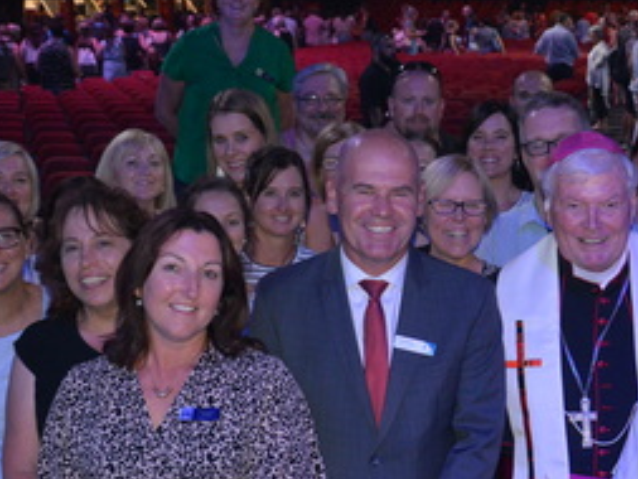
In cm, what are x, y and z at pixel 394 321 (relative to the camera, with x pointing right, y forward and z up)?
(17, 304, -18)

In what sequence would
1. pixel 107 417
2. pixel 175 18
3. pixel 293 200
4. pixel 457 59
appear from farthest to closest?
pixel 175 18
pixel 457 59
pixel 293 200
pixel 107 417

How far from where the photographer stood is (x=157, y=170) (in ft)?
15.5

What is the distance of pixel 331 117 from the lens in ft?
18.9

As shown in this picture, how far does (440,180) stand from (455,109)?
1047cm

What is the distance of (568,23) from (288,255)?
770 inches

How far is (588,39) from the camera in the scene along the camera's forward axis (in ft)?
75.4

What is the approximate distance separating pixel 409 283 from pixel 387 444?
37 cm

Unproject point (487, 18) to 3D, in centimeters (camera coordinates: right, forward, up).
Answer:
(367, 2955, 478)

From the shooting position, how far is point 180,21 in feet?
97.8

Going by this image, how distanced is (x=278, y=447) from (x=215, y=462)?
0.13 metres

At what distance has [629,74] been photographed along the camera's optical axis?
16.1 meters

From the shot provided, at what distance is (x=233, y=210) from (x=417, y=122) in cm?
180

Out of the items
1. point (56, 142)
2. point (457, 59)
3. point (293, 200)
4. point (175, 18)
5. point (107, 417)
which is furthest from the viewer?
point (175, 18)

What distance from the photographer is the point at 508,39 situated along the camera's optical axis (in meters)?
26.1

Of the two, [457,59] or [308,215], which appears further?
[457,59]

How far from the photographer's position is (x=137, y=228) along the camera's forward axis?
136 inches

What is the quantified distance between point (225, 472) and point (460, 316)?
0.64 meters

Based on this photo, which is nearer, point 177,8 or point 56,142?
point 56,142

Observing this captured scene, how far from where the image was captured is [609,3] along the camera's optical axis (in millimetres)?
29862

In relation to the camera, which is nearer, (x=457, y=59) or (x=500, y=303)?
(x=500, y=303)

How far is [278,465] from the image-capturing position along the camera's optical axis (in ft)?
9.05

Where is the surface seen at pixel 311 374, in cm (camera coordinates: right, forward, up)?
(-2, 301, -30)
